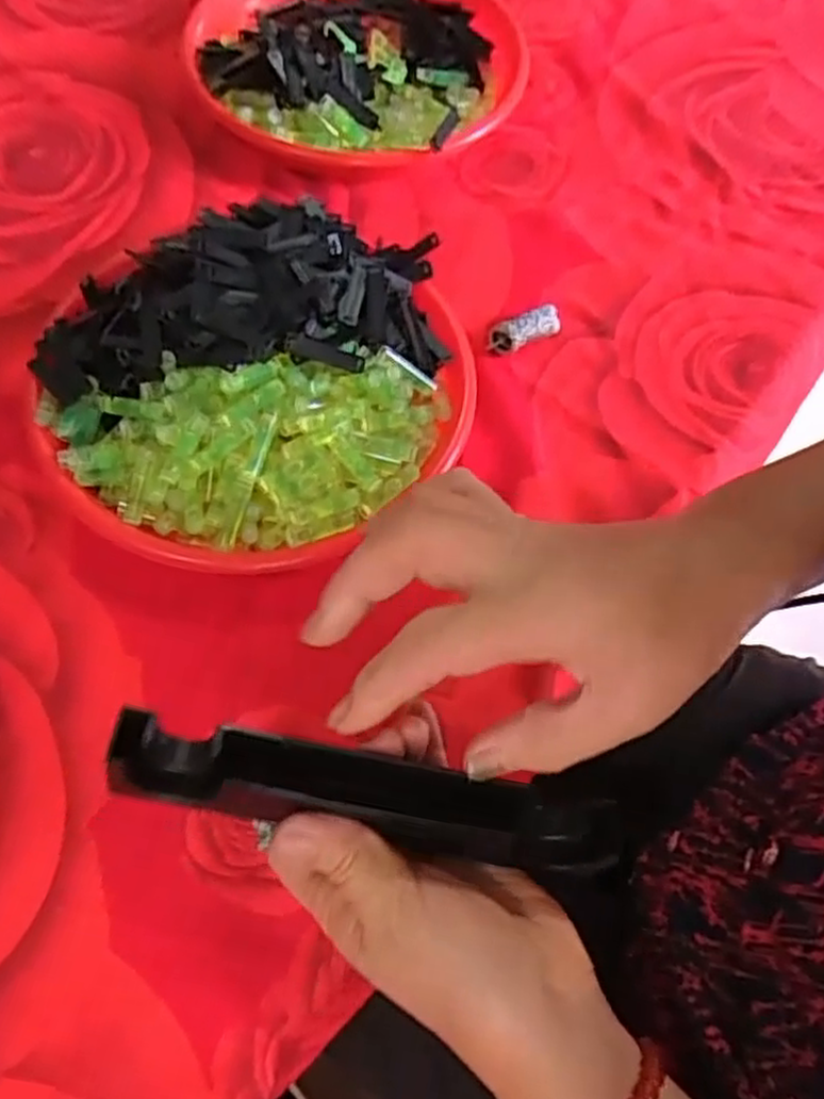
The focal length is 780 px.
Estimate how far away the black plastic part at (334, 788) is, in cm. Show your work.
Opposite edges: (109, 744), (620, 850)
Actual span ≈ 20.3 cm
Span in the image = sqrt((620 - 109)^2 + (850 - 744)^2) = 522 px
Distance from the camera = focal length * actual span / span in the image = 780 * 20.3 / 522 = 30.3 cm
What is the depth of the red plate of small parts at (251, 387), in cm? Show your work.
Opposite edges: (29, 370), (476, 370)
Actual span ≈ 25.9 cm
Span in the image = 476 - 29 = 447 px
Distance from the camera = focal length * actual span / span in the image = 780 * 25.9 / 447 = 45.2 cm
